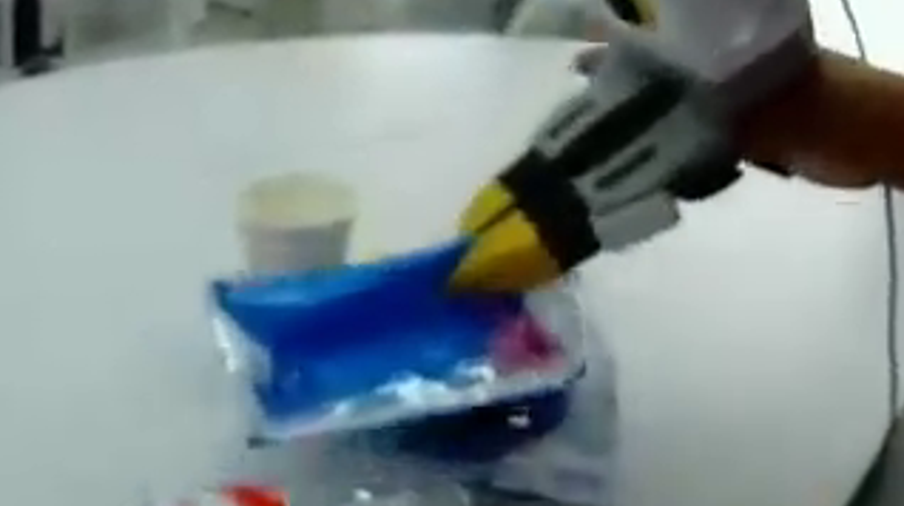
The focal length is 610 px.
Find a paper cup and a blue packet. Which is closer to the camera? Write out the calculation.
Paper cup: at (297, 217), depth ≈ 31.1 cm
Blue packet: at (365, 345), depth ≈ 23.0 cm
Comparison: 23.0 < 31.1
Closer to the camera: blue packet
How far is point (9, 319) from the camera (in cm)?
33.6
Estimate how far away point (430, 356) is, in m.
0.230
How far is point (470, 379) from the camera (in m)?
0.225
